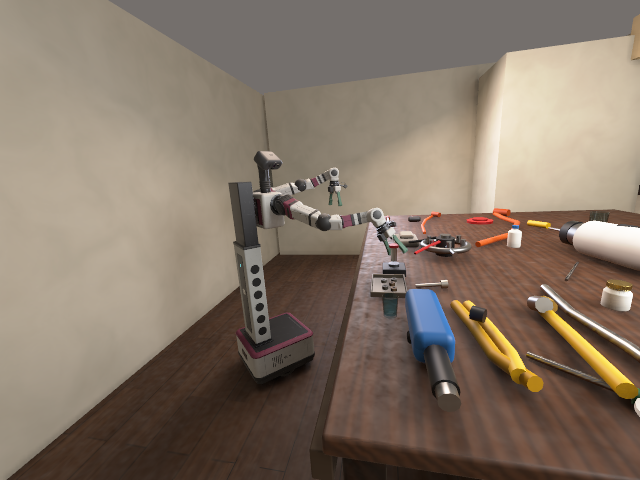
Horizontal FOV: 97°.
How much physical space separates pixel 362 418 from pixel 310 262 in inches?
136.78

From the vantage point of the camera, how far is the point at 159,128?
217.7 centimetres

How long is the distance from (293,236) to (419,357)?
3813 millimetres

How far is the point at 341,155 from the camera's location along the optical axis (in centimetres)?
399.1

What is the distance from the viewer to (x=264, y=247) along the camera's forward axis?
13.415ft

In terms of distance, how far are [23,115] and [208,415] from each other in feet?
5.818

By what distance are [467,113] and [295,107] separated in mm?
2261

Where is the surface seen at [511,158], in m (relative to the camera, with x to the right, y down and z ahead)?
(1.960, -0.834, 2.877)

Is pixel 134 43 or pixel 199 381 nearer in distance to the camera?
pixel 199 381

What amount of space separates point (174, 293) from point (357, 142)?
294.9cm

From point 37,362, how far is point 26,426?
0.954 ft

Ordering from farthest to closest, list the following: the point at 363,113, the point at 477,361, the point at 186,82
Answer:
the point at 363,113
the point at 186,82
the point at 477,361

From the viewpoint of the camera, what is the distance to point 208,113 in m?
2.798

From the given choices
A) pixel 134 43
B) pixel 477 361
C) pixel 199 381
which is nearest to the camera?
pixel 477 361

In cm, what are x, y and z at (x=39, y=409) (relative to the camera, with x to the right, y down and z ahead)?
(-139.6, 84.4, 140.0)

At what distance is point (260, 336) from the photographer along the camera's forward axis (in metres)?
1.739

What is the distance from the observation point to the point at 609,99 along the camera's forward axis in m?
2.600

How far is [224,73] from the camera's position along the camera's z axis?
3.093m

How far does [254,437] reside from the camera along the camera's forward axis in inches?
55.18

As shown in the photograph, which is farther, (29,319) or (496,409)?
(29,319)

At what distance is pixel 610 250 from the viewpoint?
128.0cm

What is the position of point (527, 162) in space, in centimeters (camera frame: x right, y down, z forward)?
(210.9, -78.8, 285.7)

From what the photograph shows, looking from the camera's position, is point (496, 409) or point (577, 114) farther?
point (577, 114)
